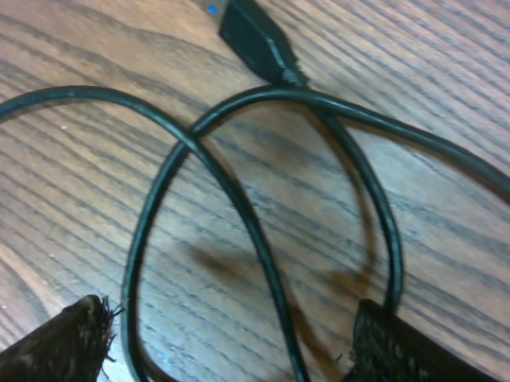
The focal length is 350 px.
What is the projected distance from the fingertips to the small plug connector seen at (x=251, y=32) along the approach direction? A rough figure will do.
0.05m

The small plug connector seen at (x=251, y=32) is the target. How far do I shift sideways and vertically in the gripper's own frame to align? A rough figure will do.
right 0.01m and up 0.07m

